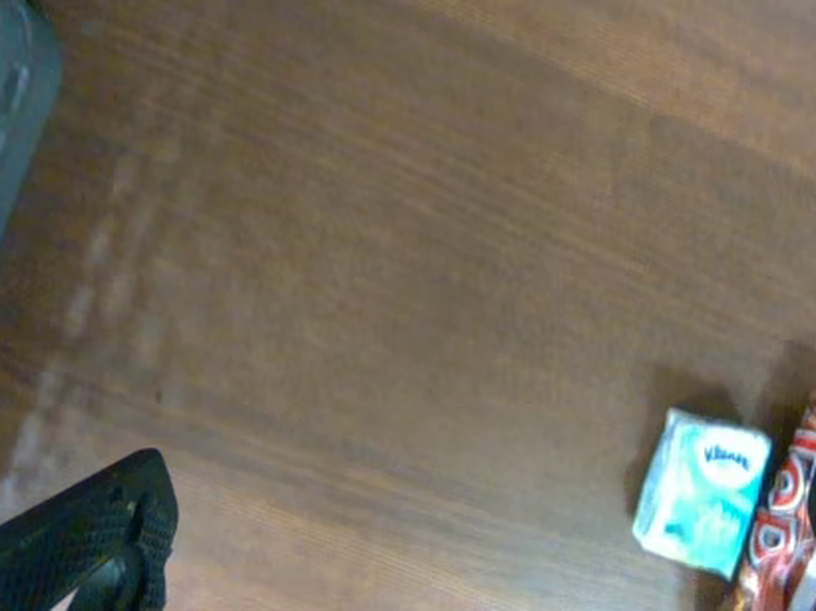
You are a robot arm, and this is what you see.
To center the red-orange packet located at [789, 572] on the tool axis, the gripper moves 155 millimetres to the right and 228 millimetres down.
Along the gripper's pointing direction, the red-orange packet located at [789, 572] lies ahead of the fingertips by 161 millimetres.
